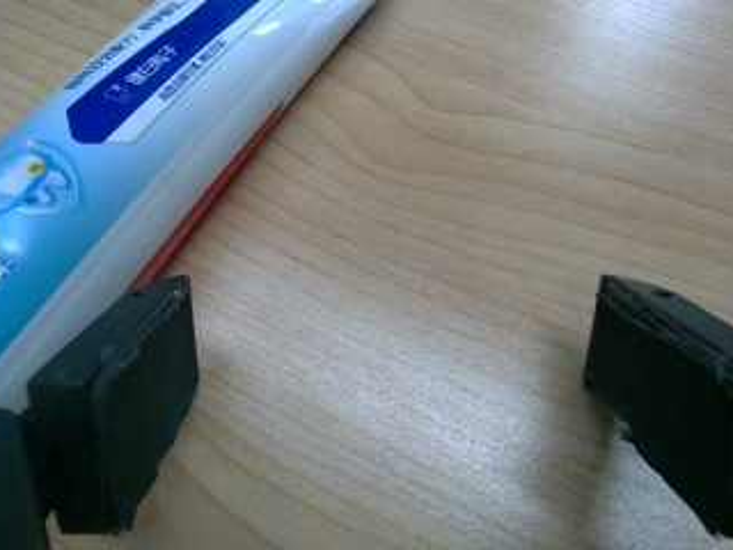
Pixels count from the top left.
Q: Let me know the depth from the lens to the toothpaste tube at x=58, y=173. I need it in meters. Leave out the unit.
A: 0.087
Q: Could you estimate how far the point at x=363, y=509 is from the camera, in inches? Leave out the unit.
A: 3.7
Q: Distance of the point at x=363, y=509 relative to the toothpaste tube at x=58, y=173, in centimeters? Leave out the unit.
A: 8.4
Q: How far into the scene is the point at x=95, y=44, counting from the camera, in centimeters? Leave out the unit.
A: 15.3
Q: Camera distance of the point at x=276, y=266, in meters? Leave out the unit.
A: 0.117
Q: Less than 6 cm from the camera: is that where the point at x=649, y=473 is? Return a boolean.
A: false
